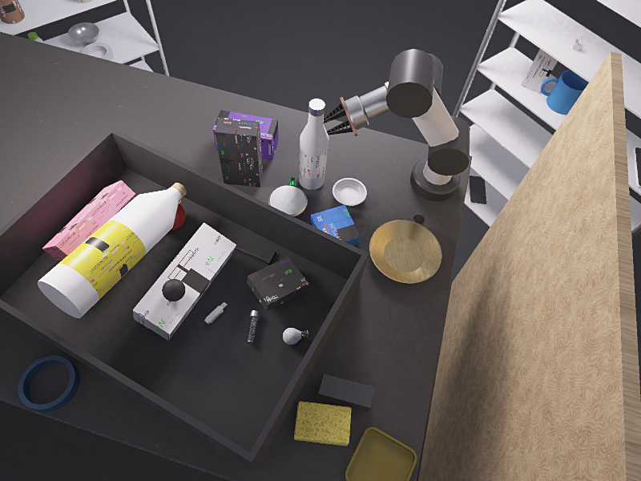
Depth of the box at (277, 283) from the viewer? approx. 912 millimetres
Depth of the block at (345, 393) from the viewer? approx. 828 millimetres
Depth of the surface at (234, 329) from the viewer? approx. 910 millimetres
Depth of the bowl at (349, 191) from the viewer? approx. 1094 millimetres
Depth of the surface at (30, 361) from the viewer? approx. 858 millimetres
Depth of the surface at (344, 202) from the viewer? approx. 1078 millimetres
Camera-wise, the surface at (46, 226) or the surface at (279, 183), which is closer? the surface at (46, 226)
